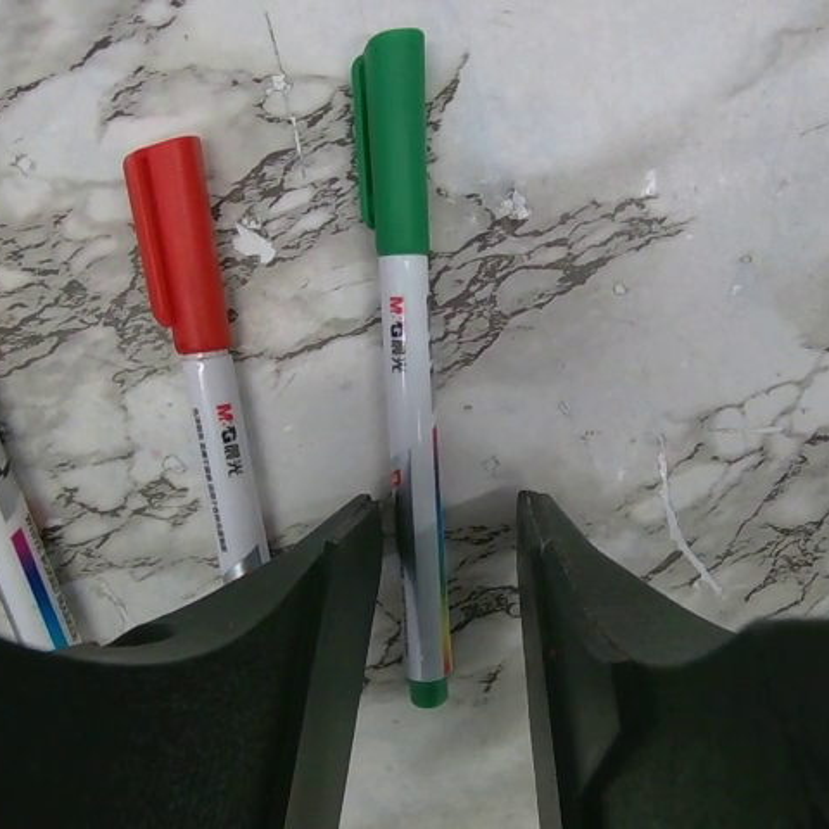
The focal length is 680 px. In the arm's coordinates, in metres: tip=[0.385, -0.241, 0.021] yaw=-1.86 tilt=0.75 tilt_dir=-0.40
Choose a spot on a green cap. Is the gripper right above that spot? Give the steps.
Green cap: pixel (391, 69)
Spot straight below the gripper: (446, 507)
Error right in the picture: about -0.010 m
Error up in the picture: about 0.088 m
Picture right, in the arm's axes = (cos(yaw), sin(yaw)) = (cos(-1.86), sin(-1.86)) = (-0.285, -0.958)
Picture up, in the arm's axes = (-sin(yaw), cos(yaw)) = (0.958, -0.285)
Move = error right * picture right + error up * picture up = -0.010 * (-0.285, -0.958) + 0.088 * (0.958, -0.285) = (0.087, -0.015) m
Target = tip + move = (0.385, -0.241) + (0.087, -0.015) = (0.472, -0.256) m
Length of the move = sqrt(0.087^2 + (-0.015)^2) = 0.088 m
Lined up (within 0.02 m)? 0.088 >= 0.02, so no
